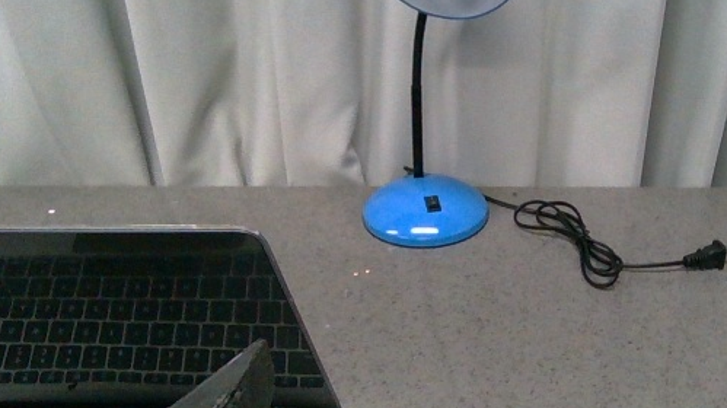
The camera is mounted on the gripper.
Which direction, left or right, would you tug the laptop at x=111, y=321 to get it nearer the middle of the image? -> right
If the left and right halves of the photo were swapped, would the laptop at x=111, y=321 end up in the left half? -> no
